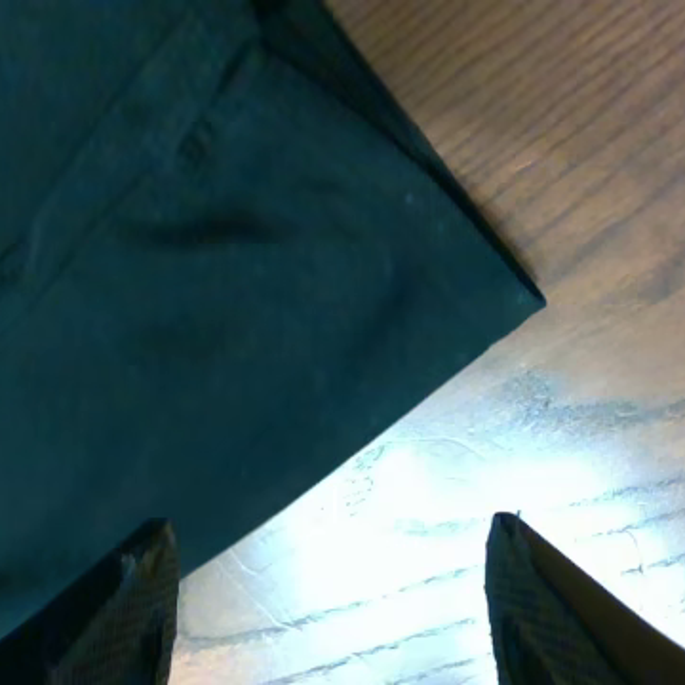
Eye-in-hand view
Compared with the jaws, the black fabric near <115, 267> is off to the left.
Looking through the camera, the black fabric near <115, 267> is about 8.7 inches away.
